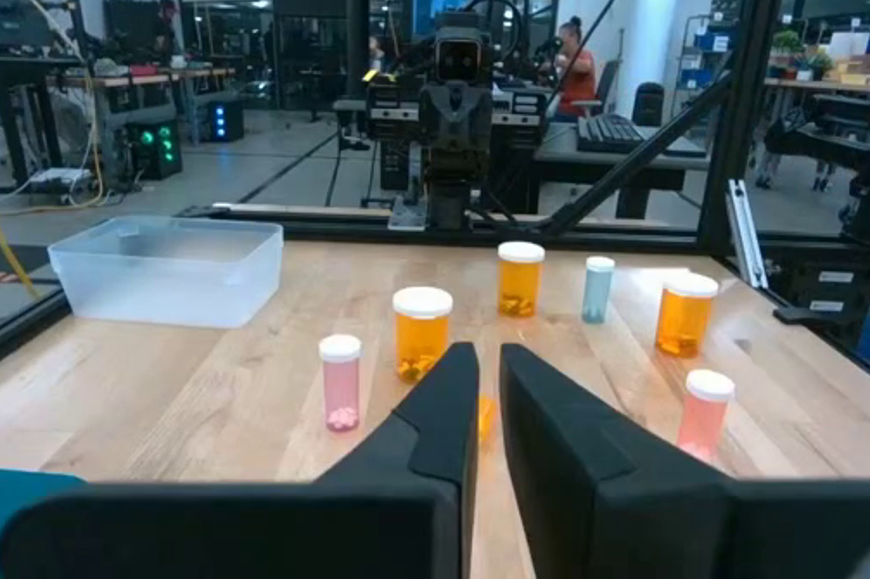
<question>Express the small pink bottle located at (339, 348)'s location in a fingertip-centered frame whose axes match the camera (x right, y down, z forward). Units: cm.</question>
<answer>(-7.3, 2.9, 24.9)</answer>
